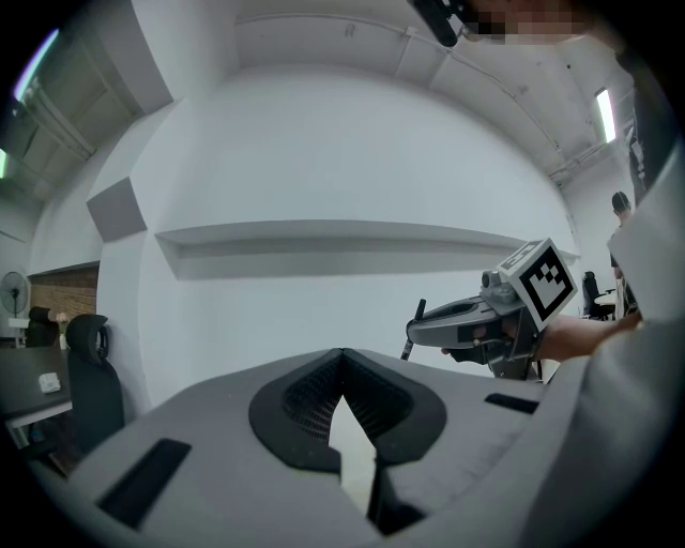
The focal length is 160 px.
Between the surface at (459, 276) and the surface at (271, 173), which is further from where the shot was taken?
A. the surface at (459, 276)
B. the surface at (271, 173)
A
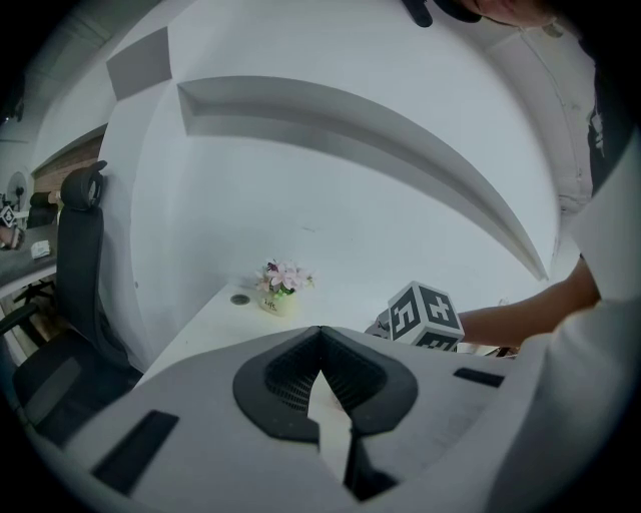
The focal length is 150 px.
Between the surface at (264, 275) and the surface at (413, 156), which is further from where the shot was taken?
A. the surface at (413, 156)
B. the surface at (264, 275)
A
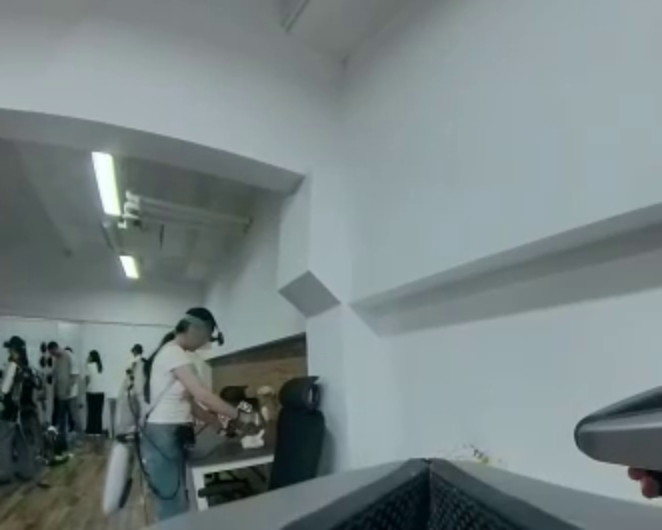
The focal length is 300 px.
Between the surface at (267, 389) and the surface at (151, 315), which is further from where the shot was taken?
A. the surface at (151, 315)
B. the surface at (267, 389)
A
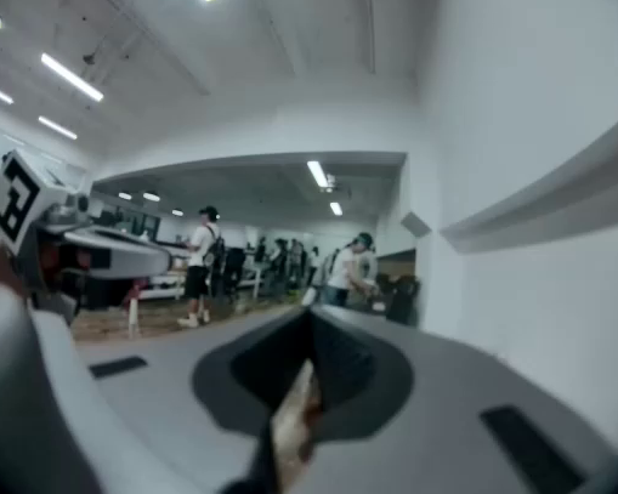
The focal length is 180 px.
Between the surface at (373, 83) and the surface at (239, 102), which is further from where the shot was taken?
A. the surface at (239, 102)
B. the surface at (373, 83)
A
